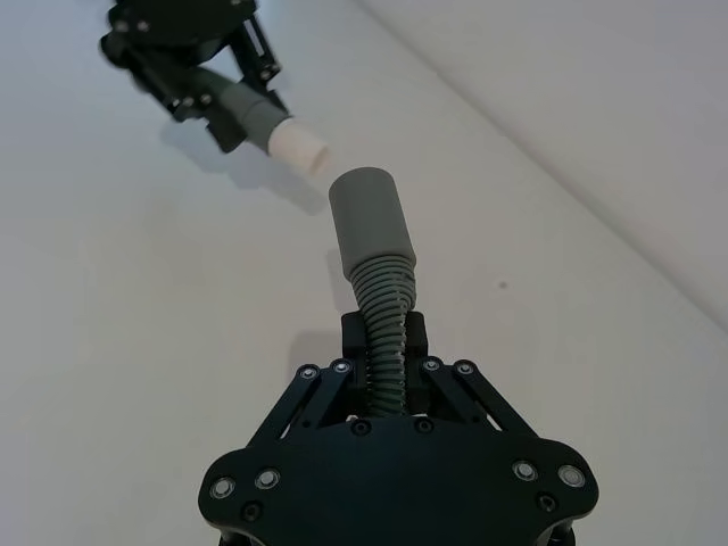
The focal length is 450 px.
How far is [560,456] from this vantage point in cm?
10.9

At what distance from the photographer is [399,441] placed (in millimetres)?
114

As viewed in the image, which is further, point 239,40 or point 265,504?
point 239,40

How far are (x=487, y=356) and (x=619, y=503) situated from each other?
106 millimetres

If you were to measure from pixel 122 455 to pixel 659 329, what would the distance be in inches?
14.72

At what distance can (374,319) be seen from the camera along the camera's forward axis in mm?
167

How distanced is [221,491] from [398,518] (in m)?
0.041

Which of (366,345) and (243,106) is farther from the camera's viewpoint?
(243,106)

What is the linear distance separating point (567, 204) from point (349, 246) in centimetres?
33.5

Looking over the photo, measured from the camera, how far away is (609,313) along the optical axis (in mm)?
344

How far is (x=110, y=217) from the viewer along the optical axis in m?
0.302

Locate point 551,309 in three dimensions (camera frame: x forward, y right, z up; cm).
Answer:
(33.2, 13.8, -2.8)

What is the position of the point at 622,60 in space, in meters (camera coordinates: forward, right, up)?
(0.422, 0.245, 0.202)

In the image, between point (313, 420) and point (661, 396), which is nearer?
point (313, 420)

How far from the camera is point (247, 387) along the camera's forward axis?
0.248 metres

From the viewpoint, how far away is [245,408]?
241 millimetres

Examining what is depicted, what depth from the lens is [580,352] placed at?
312 mm

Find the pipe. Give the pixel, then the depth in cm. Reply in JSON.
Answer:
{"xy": [386, 300], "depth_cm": 16.8}
